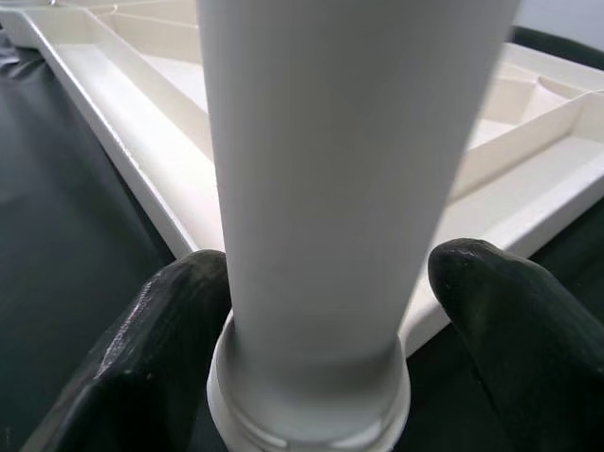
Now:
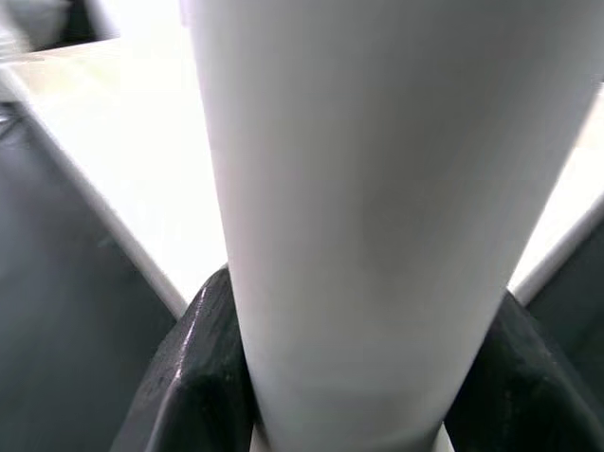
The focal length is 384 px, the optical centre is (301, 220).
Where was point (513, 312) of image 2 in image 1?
on the gripper
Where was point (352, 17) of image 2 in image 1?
out of view
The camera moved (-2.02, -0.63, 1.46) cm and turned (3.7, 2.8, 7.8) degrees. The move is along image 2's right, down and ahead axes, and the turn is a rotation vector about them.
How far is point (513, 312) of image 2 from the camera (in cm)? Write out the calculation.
In image 1: it moves with the camera, so can't triangulate
Estimated depth ~ 6.2 cm
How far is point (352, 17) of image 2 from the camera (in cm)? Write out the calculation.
In image 1: out of view, so can't triangulate
Estimated depth ~ 4.0 cm
